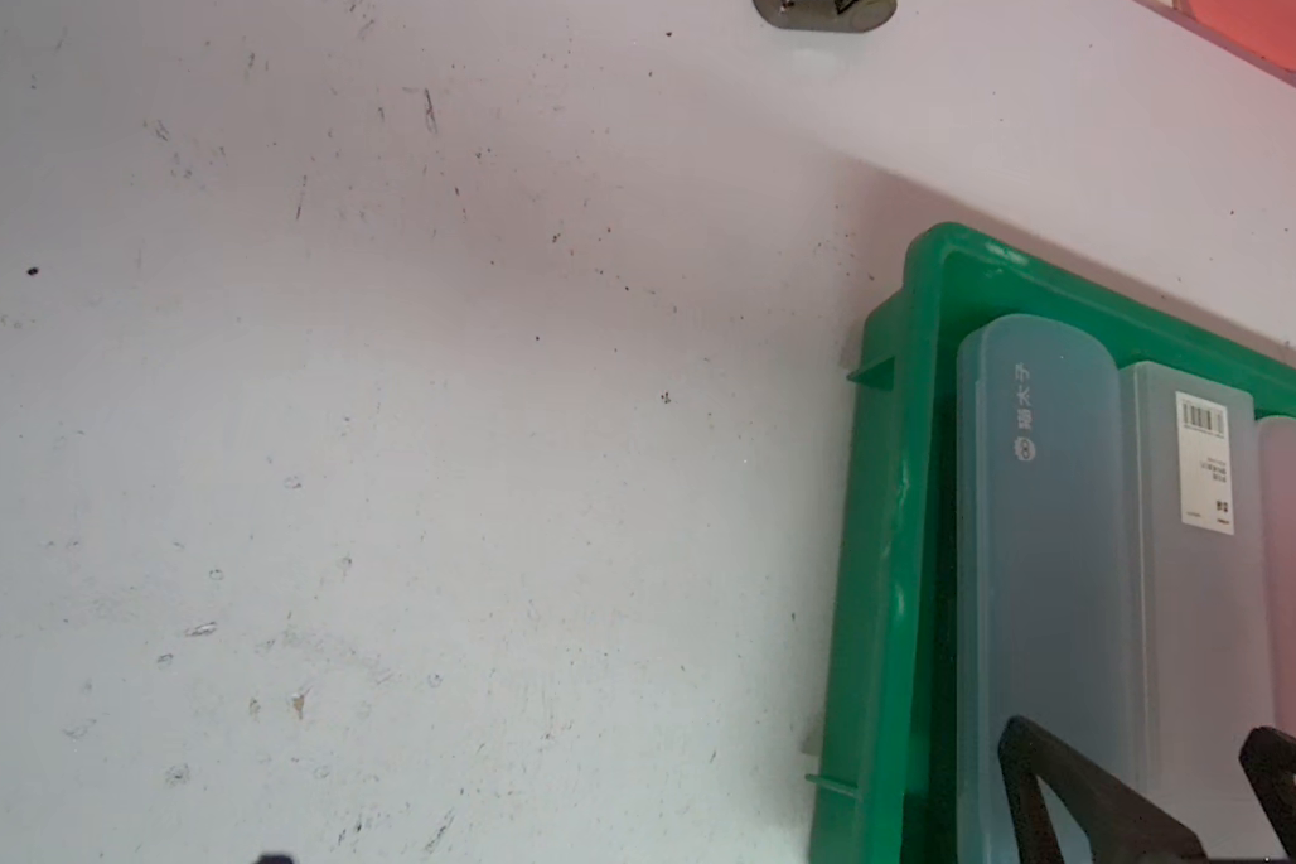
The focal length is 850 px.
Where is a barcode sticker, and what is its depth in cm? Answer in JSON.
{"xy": [1207, 490], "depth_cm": 38.2}
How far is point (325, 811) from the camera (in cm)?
25.7
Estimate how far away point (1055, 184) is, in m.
0.45
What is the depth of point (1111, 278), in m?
0.45
